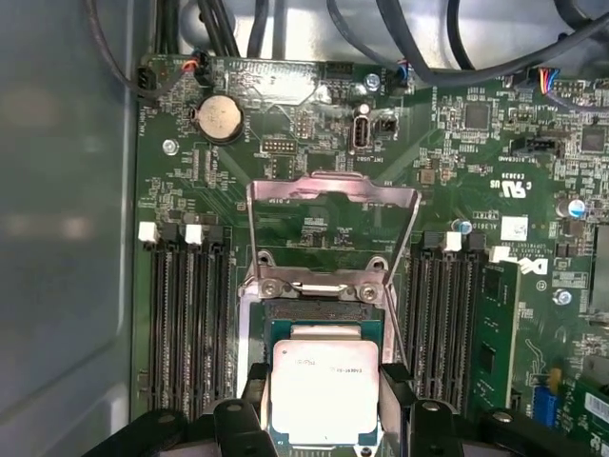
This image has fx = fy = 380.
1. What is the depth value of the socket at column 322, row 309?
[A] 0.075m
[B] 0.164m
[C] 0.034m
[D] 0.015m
B
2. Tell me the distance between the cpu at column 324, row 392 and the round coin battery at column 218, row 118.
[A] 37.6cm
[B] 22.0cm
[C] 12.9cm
C
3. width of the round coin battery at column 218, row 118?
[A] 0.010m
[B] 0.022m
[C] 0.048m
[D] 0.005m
B
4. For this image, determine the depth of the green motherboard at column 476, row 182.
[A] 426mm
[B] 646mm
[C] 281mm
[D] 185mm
D
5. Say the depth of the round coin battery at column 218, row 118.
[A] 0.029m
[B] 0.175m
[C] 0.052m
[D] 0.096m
B
